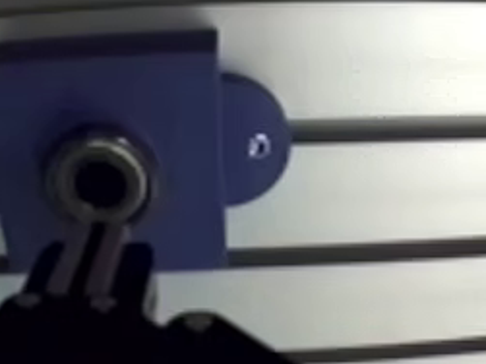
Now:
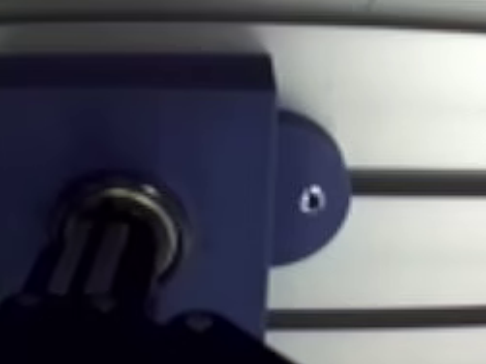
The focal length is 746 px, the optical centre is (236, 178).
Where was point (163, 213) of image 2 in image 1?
[133, 160]
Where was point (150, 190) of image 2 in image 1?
[122, 141]
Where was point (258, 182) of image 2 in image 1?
[209, 128]
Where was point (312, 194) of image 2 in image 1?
[259, 141]
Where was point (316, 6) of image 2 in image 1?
out of view
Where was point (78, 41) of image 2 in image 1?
[64, 27]
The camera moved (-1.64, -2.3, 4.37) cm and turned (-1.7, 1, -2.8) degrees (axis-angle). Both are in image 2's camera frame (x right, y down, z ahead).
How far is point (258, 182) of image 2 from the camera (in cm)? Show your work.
Match in image 1: (209, 128)
Lens distortion: small
Without the rotation = (209, 128) rotated by (1.7, -1, 2.8) degrees = (199, 104)
Parallax in y = 104 − 182 = -78 px
Pixels from centre = 104 − 178 = -74 px
Depth = (focal length × move down − pixels from centre × move ahead) / parallax = (746 × (-2.3) − (-74) × 4.37) / (-78) = (-1715.8 − (-323.38)) / (-78) = -1392.42 / (-78) = 17.9 cm
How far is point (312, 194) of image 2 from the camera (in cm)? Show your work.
Match in image 1: (259, 141)
Lens distortion: small
Without the rotation = (259, 141) rotated by (1.7, -1, 2.8) degrees = (248, 120)
Parallax in y = 120 − 194 = -74 px
Pixels from centre = 120 − 178 = -58 px
Depth = (focal length × move down − pixels from centre × move ahead) / parallax = (746 × (-2.3) − (-58) × 4.37) / (-74) = (-1715.8 − (-253.46)) / (-74) = -1462.34 / (-74) = 19.8 cm
